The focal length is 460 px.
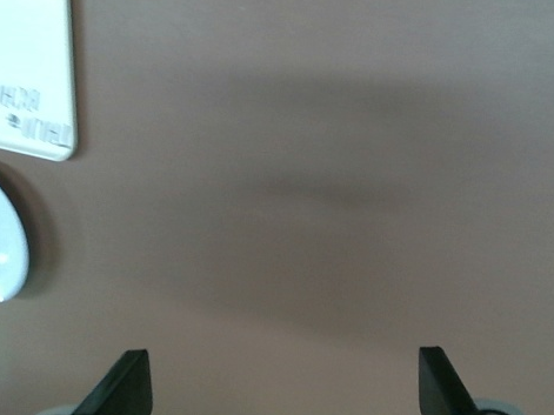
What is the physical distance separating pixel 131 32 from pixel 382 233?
36.0 centimetres

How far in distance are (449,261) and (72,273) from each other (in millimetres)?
520

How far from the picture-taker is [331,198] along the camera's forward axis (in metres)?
0.486

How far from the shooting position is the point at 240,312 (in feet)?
1.906

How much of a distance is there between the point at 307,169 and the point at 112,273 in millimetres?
330

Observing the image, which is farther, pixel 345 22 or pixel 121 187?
pixel 121 187

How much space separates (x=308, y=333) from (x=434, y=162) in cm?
25.5

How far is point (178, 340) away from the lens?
25.05 inches

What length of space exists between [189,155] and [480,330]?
0.375m

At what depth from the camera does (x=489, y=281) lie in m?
0.446

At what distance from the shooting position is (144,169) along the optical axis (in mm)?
573

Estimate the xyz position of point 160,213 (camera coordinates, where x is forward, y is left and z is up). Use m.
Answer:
(0.583, 0.144, -0.007)

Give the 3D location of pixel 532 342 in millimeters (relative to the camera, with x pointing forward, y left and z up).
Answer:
(447, -260, -138)

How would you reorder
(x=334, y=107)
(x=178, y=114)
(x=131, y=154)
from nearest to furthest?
(x=334, y=107), (x=178, y=114), (x=131, y=154)

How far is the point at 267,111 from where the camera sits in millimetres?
486

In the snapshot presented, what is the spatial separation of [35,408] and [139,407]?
0.806 meters

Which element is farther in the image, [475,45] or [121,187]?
[121,187]

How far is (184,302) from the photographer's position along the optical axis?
61.2 centimetres

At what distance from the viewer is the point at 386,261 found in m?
0.483

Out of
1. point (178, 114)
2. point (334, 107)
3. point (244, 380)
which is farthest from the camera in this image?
point (244, 380)

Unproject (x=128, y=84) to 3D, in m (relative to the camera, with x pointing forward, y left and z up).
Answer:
(0.544, 0.173, 0.146)

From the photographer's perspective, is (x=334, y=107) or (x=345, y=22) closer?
(x=345, y=22)

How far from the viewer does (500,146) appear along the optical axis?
0.404 meters
